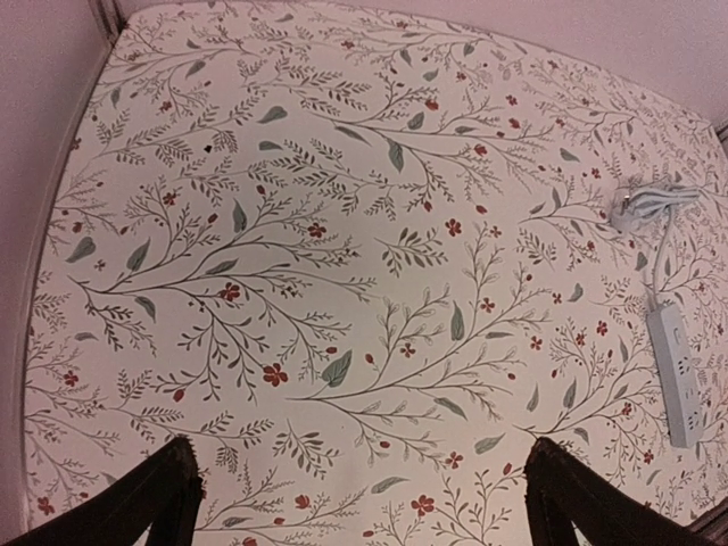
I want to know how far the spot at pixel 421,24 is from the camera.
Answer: Approx. 450 millimeters
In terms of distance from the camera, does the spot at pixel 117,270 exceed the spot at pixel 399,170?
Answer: No
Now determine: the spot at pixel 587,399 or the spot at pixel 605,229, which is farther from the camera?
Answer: The spot at pixel 605,229
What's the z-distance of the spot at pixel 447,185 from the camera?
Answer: Approx. 371 millimeters
